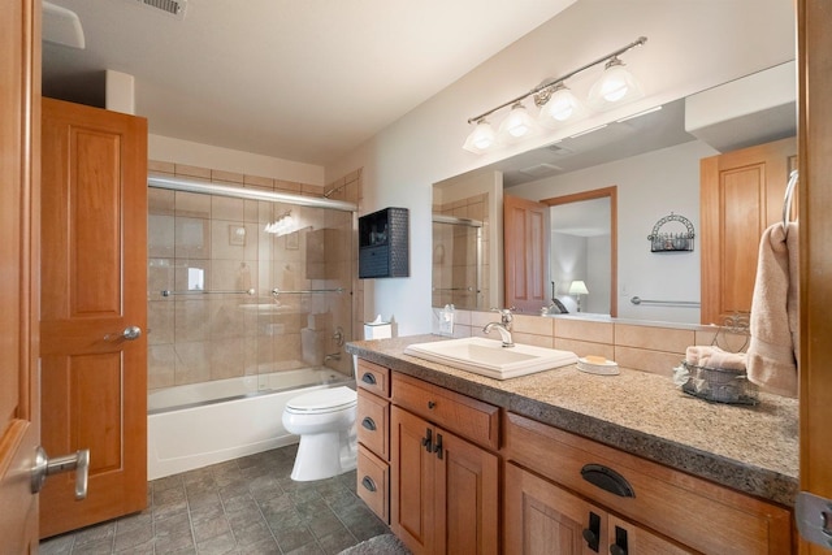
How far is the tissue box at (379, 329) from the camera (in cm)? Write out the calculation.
Edge pixels: (363, 327), (392, 327)
True size ≈ 21.0 cm
Size in pixels = 392 - 363 = 29 px
Focal length ≈ 360 px
Depth = focal length * true size / size in pixels = 360 * 21.0 / 29 = 260.7 cm
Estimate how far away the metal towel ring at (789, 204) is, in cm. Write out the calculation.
Edge pixels: (796, 169), (784, 233)
True size ≈ 14.2 cm
Size in pixels = sqrt((796 - 784)^2 + (233 - 169)^2) = 65 px
Depth = focal length * true size / size in pixels = 360 * 14.2 / 65 = 78.6 cm
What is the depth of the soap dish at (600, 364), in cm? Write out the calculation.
Edge pixels: (576, 363), (619, 369)
True size ≈ 15.2 cm
Size in pixels = sqrt((619 - 576)^2 + (369 - 363)^2) = 43 px
Depth = focal length * true size / size in pixels = 360 * 15.2 / 43 = 127.3 cm
